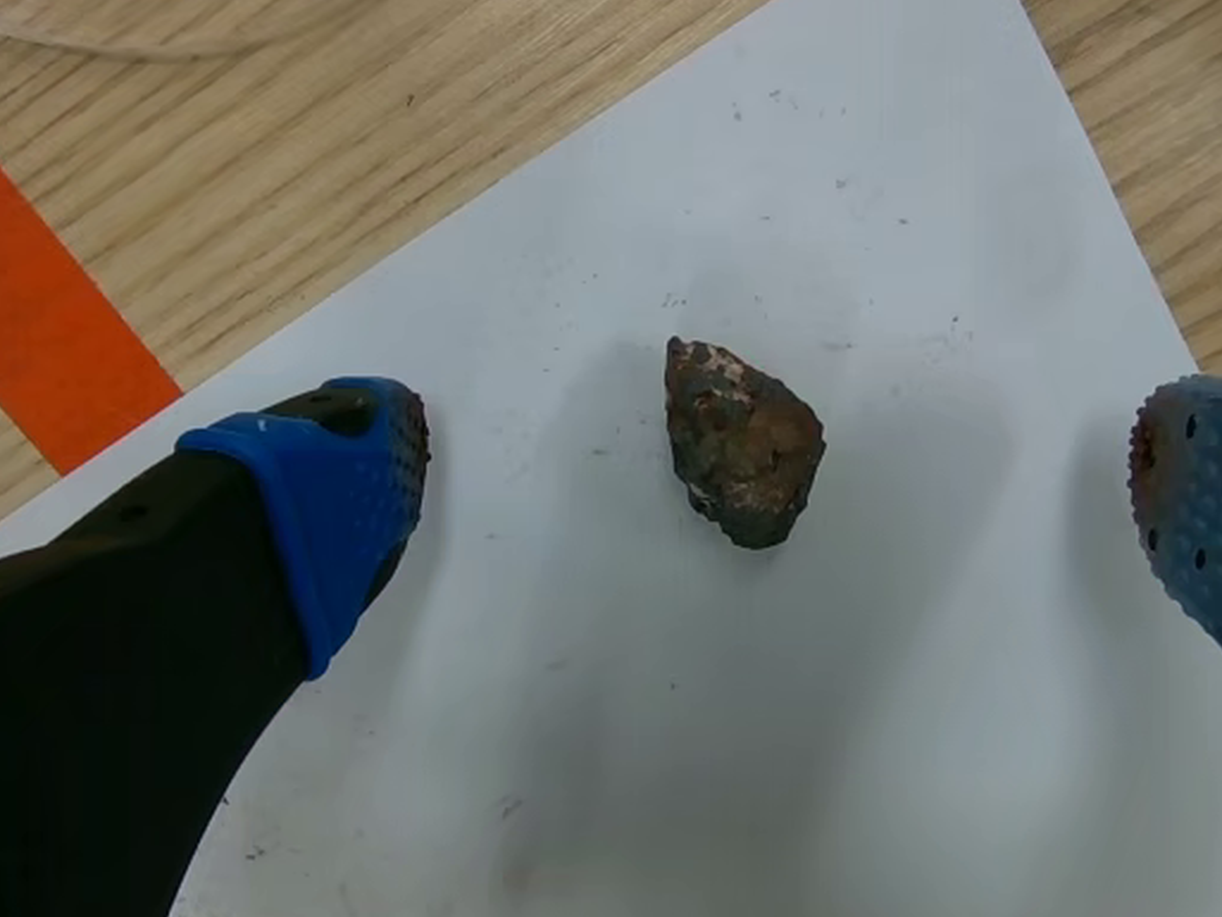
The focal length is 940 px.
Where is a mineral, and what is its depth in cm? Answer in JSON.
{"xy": [744, 444], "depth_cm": 11.7}
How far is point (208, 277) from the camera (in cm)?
11.7
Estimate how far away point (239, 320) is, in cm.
11.9
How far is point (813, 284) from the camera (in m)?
0.125
